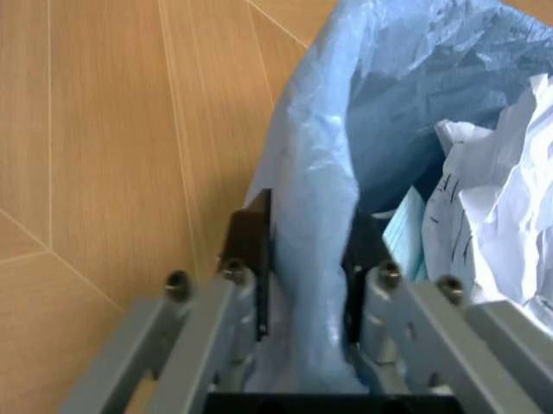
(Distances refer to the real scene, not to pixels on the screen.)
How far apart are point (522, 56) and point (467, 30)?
35 millimetres

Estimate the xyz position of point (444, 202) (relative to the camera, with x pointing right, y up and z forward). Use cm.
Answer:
(10.8, 0.3, 17.6)

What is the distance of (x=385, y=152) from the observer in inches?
7.94

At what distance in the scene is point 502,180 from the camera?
0.476 ft

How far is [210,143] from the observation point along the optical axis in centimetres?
38.4

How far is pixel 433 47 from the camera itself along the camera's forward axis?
0.158 m

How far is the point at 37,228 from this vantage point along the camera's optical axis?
29.9 centimetres

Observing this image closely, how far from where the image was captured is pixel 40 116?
337 mm

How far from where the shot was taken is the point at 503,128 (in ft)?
0.494

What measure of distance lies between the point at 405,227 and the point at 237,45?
0.365m

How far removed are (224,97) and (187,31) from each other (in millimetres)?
106

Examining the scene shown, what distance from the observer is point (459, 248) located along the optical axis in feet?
0.508

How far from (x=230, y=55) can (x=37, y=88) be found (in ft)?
0.836

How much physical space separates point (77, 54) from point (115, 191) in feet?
0.543

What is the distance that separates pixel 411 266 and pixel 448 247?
22 millimetres

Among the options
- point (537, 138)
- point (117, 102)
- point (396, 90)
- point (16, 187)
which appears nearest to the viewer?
point (537, 138)

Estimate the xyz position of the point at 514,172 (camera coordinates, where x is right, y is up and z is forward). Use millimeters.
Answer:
(123, 14, 141)

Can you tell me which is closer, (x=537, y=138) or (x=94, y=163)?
(x=537, y=138)

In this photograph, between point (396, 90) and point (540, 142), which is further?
point (396, 90)

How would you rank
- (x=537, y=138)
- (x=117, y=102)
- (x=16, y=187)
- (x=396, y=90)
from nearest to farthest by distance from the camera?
1. (x=537, y=138)
2. (x=396, y=90)
3. (x=16, y=187)
4. (x=117, y=102)

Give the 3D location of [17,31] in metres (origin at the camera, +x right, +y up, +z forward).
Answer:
(-0.337, 0.175, 0.365)

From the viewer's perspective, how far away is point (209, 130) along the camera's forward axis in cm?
39.0

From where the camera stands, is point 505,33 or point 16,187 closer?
point 505,33
